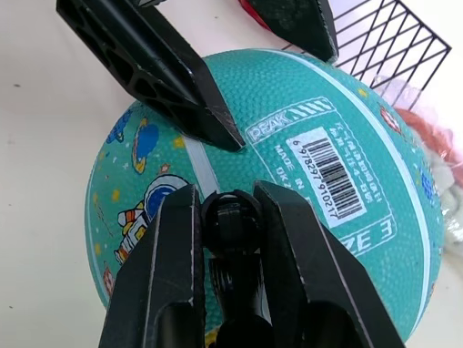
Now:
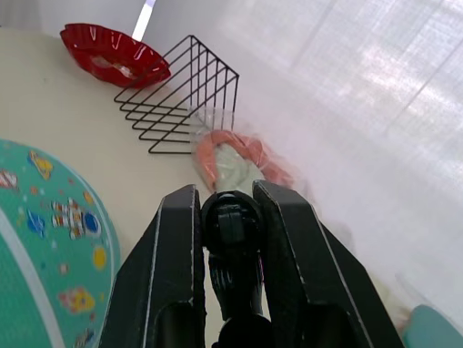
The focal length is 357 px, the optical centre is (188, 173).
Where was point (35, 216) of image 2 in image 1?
[424, 178]
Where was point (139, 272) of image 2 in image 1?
on the gripper
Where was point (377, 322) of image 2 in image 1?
on the gripper
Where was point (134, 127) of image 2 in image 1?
hidden
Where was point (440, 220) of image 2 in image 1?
out of view
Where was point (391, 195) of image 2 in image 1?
out of view
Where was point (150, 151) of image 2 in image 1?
hidden
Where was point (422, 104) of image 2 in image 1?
out of view
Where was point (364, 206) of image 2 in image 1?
out of view
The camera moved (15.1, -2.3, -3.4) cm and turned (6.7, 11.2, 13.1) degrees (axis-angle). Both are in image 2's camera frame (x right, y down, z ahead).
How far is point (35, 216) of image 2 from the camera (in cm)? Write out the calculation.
In image 1: (424, 178)
Lens distortion: small
Corrected for the turn = (424, 178) rotated by (-6.7, -11.2, -13.1) degrees = (335, 176)
Disparity in x = 335 - 35 = 300 px
Pixels from centre = 335 - 188 = 147 px
Depth = (focal length * move right - pixels from centre * move ahead) / disparity = (357 * 15.1 - 147 * (-3.4)) / 300 = (5390.7 - (-499.8)) / 300 = 5890.5 / 300 = 19.6 cm
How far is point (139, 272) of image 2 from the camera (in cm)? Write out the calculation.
In image 1: it moves with the camera, so can't triangulate
Estimated depth ~ 6.6 cm
